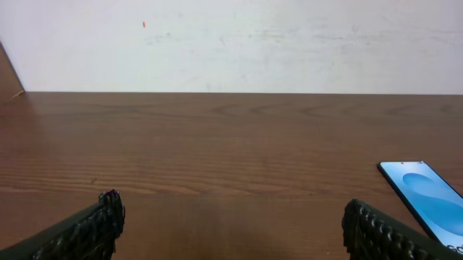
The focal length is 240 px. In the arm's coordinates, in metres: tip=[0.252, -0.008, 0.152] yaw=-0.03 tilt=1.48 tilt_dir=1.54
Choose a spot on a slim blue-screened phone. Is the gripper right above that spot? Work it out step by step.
Slim blue-screened phone: at (432, 201)
Where the gripper would land: below the picture
Offset right in the picture ≈ 0.258 m
Offset up in the picture ≈ 0.145 m
Picture right, in the arm's axes = (cos(yaw), sin(yaw)) = (cos(-0.03), sin(-0.03)) = (1.000, -0.030)
Picture up, in the arm's axes = (-sin(yaw), cos(yaw)) = (0.030, 1.000)
Move = offset right × picture right + offset up × picture up = 0.258 × (1.000, -0.030) + 0.145 × (0.030, 1.000) = (0.262, 0.137) m
Goal = tip + move = (0.252, -0.008) + (0.262, 0.137) = (0.514, 0.129) m
Length of the move = √(0.262² + 0.137²) = 0.296 m
Lined up (within 0.02 m)? 0.296 ≥ 0.02, so no
